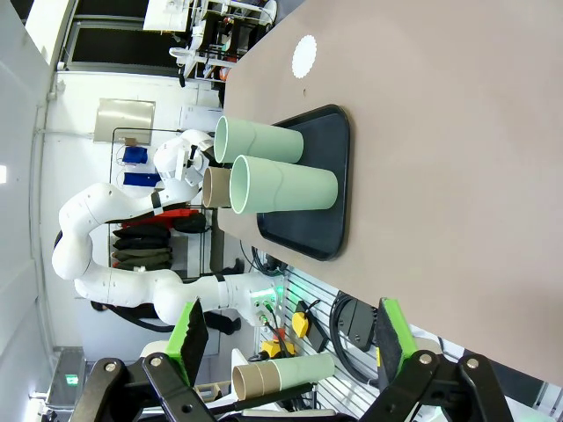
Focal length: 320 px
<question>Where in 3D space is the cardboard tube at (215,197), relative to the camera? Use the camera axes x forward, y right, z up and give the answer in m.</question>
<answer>(0.638, -0.138, 0.047)</answer>
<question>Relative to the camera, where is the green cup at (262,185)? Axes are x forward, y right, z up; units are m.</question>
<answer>(0.439, -0.029, 0.049)</answer>
